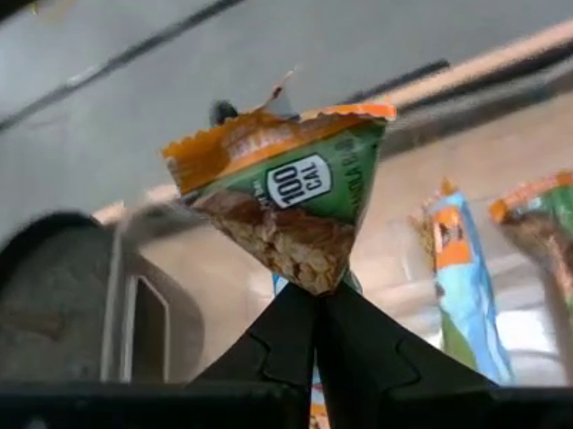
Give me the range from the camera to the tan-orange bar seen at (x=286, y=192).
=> about 8.6 centimetres
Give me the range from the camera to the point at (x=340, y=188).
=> about 8.6 centimetres
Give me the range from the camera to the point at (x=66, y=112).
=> about 205.3 centimetres
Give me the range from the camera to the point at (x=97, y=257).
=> about 23.3 centimetres
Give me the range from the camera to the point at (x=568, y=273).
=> about 20.5 centimetres
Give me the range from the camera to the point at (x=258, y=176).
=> about 8.6 centimetres
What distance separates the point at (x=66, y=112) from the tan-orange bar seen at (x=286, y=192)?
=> about 225.4 centimetres
